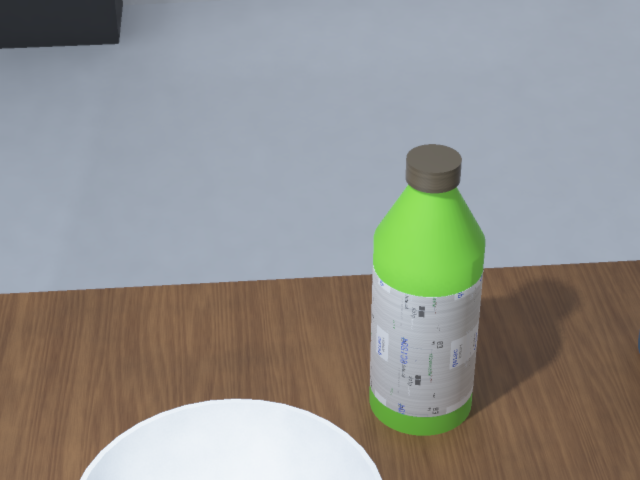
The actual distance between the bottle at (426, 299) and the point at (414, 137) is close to 6.8ft.
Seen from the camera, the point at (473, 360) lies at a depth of 2.5ft.
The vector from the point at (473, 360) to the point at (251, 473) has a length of 0.5ft.
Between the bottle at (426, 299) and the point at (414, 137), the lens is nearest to the bottle at (426, 299).
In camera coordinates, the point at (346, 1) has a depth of 10.9ft.
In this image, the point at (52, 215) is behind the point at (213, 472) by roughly 5.9ft.
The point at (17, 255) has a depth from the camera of 7.9ft.
